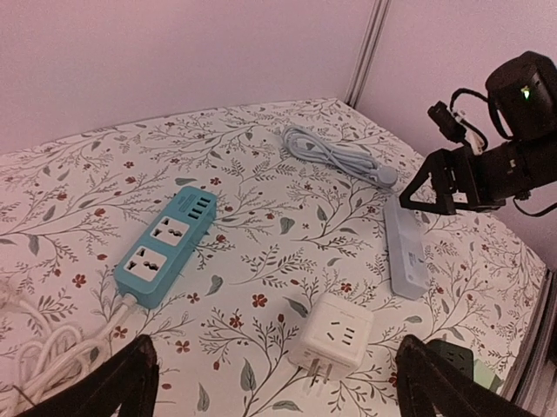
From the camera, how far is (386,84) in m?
0.742

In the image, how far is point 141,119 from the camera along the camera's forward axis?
0.529 meters

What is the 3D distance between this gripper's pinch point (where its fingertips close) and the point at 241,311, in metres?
0.205

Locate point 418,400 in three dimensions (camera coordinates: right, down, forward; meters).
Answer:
(0.047, 0.065, 0.076)

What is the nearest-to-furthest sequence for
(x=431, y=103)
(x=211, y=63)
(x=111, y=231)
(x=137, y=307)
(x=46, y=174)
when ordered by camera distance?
(x=137, y=307)
(x=111, y=231)
(x=46, y=174)
(x=211, y=63)
(x=431, y=103)

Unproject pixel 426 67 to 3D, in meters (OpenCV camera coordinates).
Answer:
(0.379, -0.343, 0.627)

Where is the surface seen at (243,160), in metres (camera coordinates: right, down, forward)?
(-0.054, -0.072, 0.483)

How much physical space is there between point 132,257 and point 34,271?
0.438 feet

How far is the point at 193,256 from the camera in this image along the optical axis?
0.325 m

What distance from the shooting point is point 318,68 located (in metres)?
0.704

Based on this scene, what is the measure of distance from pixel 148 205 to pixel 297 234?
0.200 metres

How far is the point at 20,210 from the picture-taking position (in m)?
0.307

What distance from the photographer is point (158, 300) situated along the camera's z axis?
268mm

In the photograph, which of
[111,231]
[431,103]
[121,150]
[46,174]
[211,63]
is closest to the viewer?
[111,231]

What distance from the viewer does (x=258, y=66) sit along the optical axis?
1.987 ft

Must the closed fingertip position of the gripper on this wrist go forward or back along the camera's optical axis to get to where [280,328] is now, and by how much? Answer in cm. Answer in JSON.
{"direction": "forward", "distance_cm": 18.7}

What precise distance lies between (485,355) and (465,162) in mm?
248

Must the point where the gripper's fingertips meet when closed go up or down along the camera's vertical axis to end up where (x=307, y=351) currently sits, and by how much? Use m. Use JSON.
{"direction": "down", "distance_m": 0.069}

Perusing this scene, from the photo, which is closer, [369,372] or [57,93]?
[369,372]

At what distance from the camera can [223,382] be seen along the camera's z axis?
0.228 metres

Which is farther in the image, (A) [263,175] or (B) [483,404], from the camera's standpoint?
(A) [263,175]

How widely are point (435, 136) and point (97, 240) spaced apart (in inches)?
29.36

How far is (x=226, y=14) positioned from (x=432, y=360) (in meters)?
0.595

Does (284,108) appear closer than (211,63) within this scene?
No

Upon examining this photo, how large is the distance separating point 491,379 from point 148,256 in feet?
1.294

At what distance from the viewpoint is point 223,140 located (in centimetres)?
52.0

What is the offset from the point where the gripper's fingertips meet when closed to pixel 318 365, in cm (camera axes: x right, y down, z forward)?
(3.6, 8.8, 13.9)
